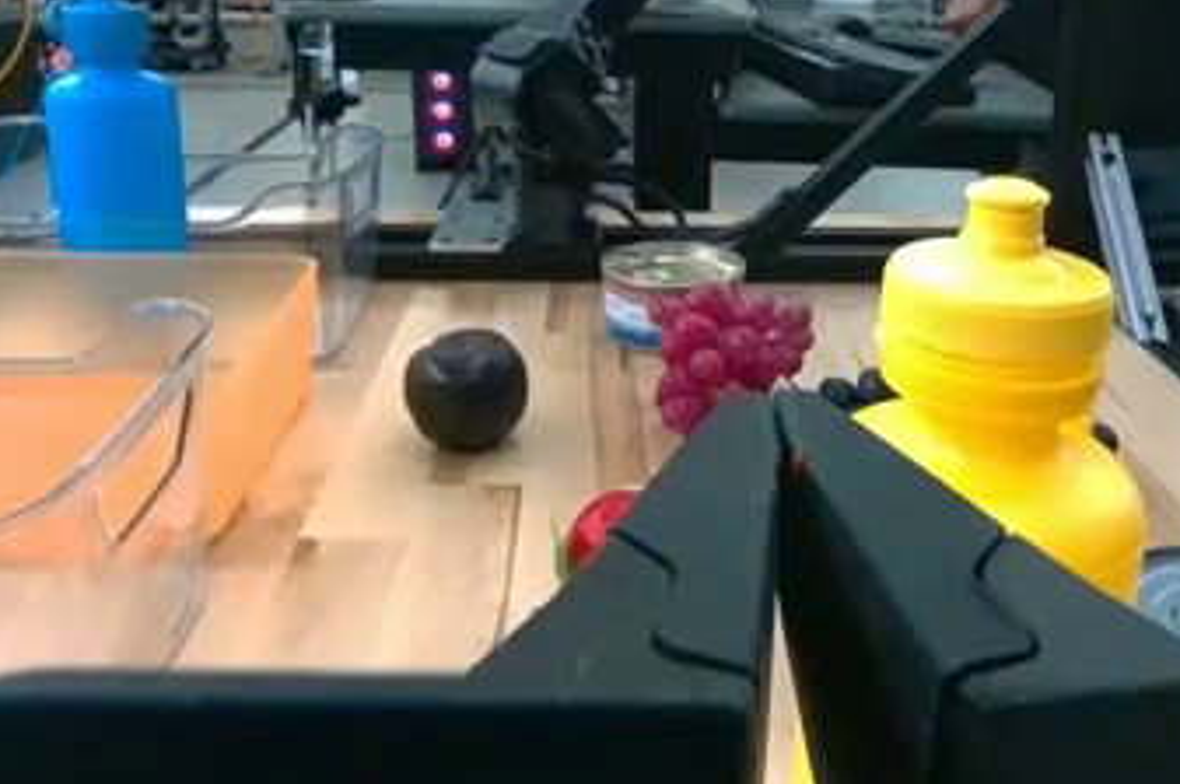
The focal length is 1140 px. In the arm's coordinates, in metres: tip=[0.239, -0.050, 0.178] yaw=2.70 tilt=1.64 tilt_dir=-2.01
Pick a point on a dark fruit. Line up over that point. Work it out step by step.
Dark fruit: at (463, 369)
Spot straight below the gripper: below the image
Error right in the image ≈ -0.103 m
Error up in the image ≈ 0.385 m
Image right, in the arm's axes = (cos(yaw), sin(yaw)) = (cos(2.70), sin(2.70)) = (-0.904, 0.427)
Image up, in the arm's axes = (-sin(yaw), cos(yaw)) = (-0.427, -0.904)
Move = error right × image right + error up × image up = -0.103 × (-0.904, 0.427) + 0.385 × (-0.427, -0.904) = (-0.071, -0.392) m
Goal = tip + move = (0.239, -0.050) + (-0.071, -0.392) = (0.168, -0.442) m
Distance to move = √((-0.071)² + (-0.392)²) = 0.398 m
Lined up to begin with (within 0.02 m)? 0.398 ≥ 0.02, so no
